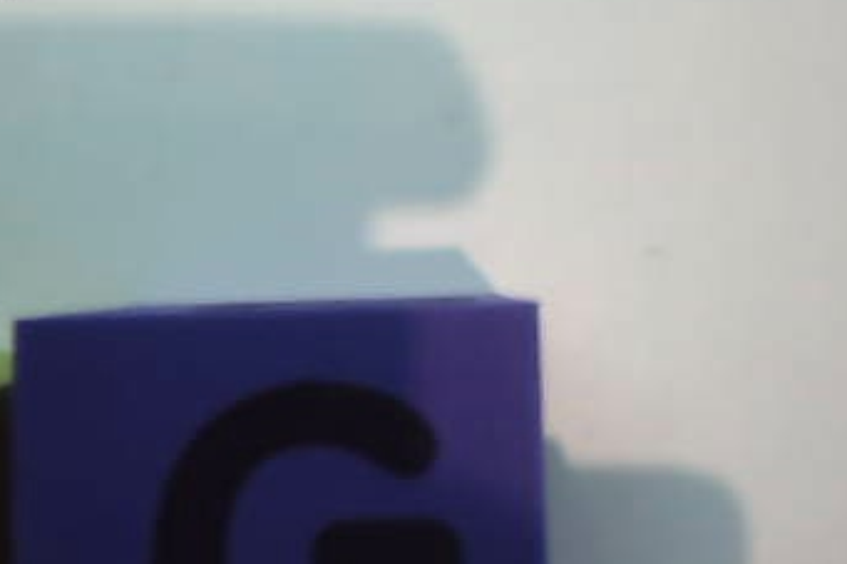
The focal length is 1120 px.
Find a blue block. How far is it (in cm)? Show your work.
Location: (281, 503)
Opposite edges: (15, 549), (541, 536)
Span in pixels = sqrt((541 - 15)^2 + (549 - 536)^2) = 526 px
True span: about 4.4 cm
Distance = focal length * true span / span in pixels = 1120 * 4.4 / 526 = 9.4 cm
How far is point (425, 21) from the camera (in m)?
0.16
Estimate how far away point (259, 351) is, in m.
0.10
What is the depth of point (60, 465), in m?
0.10
